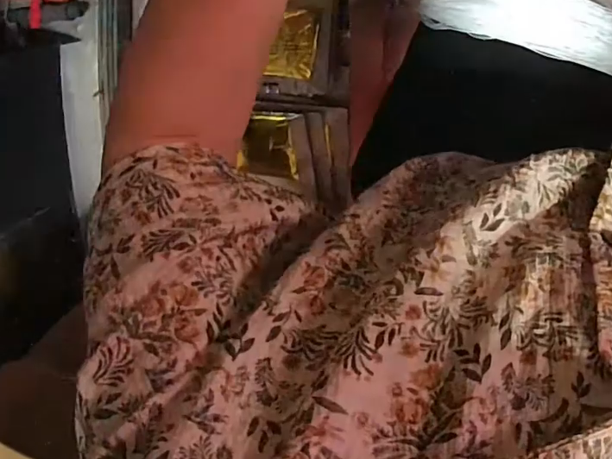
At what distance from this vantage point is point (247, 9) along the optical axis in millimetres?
239

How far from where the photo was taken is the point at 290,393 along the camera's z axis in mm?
208

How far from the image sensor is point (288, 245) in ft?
0.981

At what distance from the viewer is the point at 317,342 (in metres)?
0.229

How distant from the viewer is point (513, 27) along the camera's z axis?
15.91 inches

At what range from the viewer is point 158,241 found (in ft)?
0.765

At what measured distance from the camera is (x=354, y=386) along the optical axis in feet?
0.642

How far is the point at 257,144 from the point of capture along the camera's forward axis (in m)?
0.878

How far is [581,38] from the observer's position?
1.293 feet
